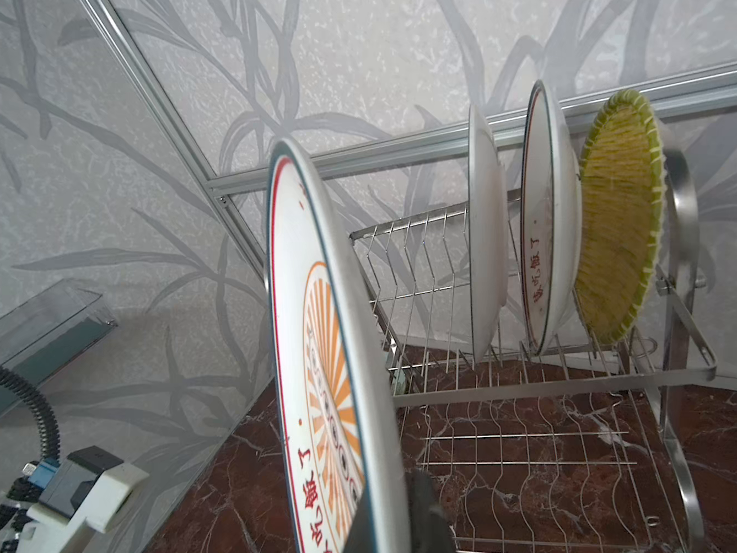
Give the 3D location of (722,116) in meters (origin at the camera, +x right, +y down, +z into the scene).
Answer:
(0.353, -0.149, 0.346)

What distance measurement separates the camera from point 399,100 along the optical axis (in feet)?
1.684

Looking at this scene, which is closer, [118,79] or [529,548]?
[529,548]

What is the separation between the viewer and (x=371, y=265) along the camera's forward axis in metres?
0.744

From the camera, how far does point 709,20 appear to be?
31.3 cm

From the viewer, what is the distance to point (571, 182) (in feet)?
0.701

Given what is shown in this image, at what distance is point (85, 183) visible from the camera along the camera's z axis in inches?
26.56

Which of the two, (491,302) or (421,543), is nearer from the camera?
(421,543)

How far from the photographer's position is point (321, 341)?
0.164 m

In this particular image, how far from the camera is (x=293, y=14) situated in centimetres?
51.5

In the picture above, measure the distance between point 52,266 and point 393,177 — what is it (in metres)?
0.571

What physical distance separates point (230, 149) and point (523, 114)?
56.5cm

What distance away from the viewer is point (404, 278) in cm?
72.9

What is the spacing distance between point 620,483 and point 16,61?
1.026 metres

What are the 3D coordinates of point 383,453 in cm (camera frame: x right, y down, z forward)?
(0.3, 3.0, 6.8)

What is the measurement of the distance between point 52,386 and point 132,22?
59.1cm

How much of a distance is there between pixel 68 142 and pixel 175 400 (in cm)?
47.9

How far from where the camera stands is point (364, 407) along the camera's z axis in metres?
0.069

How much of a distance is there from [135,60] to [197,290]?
0.415 meters

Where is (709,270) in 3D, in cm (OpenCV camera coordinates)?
(42.7, -0.7, 43.6)

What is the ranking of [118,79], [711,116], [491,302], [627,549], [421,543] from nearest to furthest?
[421,543], [491,302], [711,116], [627,549], [118,79]

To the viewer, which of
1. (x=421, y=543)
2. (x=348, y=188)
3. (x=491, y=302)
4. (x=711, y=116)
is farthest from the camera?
(x=348, y=188)

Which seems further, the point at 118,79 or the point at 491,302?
the point at 118,79
